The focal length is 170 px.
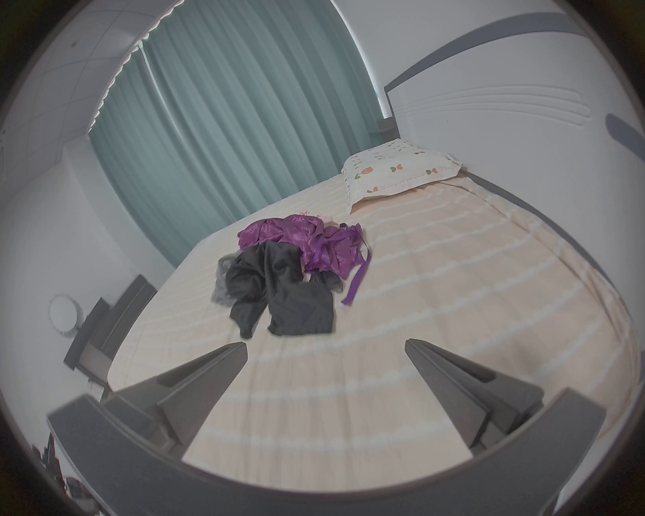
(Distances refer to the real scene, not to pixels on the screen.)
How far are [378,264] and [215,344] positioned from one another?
452 mm

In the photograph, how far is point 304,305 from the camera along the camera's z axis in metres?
0.34

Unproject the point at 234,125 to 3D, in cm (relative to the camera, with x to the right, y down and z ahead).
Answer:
(-74.4, -113.3, 115.7)

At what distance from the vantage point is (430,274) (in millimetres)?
296

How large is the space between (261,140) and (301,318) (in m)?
1.53

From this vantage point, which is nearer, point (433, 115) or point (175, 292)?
point (433, 115)

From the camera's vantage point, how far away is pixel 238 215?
1712 mm

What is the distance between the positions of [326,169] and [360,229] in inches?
46.44

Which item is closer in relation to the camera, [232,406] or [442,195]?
[232,406]

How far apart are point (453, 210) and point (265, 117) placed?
149.5 centimetres

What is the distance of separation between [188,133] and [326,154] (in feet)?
4.36

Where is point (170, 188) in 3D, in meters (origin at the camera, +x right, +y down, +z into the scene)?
(-1.721, -0.794, 1.504)

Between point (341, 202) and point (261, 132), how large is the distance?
1.12 meters

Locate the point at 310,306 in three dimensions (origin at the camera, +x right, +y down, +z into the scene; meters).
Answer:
(-0.022, 0.095, 0.336)

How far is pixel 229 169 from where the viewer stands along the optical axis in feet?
4.63

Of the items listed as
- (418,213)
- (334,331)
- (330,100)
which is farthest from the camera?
(330,100)

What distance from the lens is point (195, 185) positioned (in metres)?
1.50

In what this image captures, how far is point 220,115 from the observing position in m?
1.09

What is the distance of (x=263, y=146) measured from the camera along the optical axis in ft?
4.23

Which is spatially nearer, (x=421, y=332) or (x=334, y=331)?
(x=421, y=332)

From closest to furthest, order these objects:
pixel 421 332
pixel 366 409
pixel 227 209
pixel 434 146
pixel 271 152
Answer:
pixel 366 409, pixel 421 332, pixel 434 146, pixel 271 152, pixel 227 209

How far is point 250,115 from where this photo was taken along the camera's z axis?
111.5cm

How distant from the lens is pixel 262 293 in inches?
16.81
